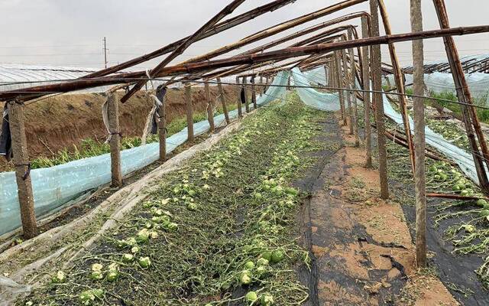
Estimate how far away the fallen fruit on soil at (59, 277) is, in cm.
367.4
